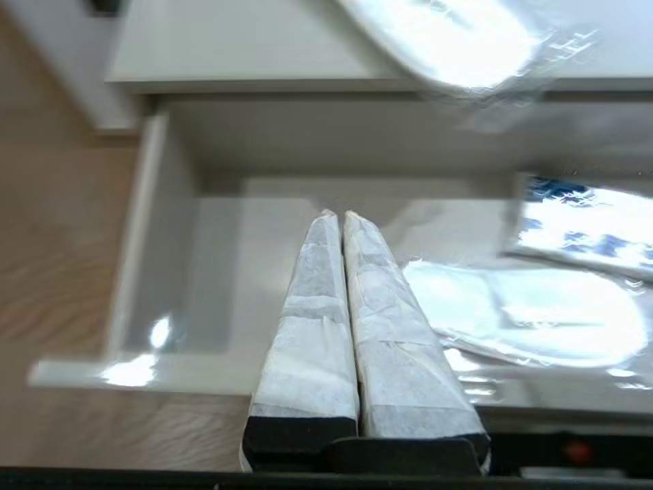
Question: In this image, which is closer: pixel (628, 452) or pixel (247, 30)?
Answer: Pixel (247, 30).

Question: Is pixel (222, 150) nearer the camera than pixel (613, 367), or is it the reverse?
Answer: Pixel (613, 367).

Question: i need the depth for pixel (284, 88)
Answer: Around 16.7 in.

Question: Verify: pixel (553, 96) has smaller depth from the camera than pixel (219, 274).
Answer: Yes.

